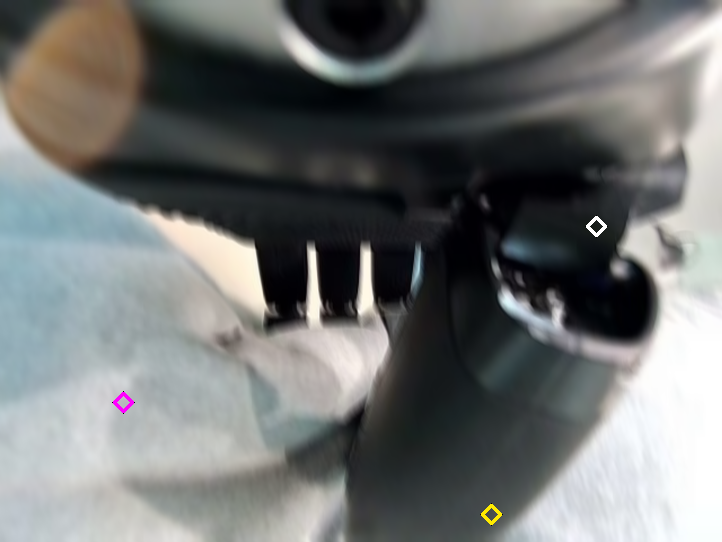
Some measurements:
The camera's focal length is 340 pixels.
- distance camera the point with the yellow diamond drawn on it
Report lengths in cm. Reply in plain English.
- In camera coordinates, the point with the yellow diamond drawn on it has a depth of 10.7 cm.
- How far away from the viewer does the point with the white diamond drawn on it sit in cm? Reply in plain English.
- Looking through the camera, the point with the white diamond drawn on it is about 6.2 cm away.
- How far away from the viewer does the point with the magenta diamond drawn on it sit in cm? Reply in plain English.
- From the lens, the point with the magenta diamond drawn on it is about 9.3 cm away.
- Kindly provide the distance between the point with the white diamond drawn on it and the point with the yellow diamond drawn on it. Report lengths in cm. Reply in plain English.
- distance from the point with the white diamond drawn on it to the point with the yellow diamond drawn on it is roughly 9.4 cm
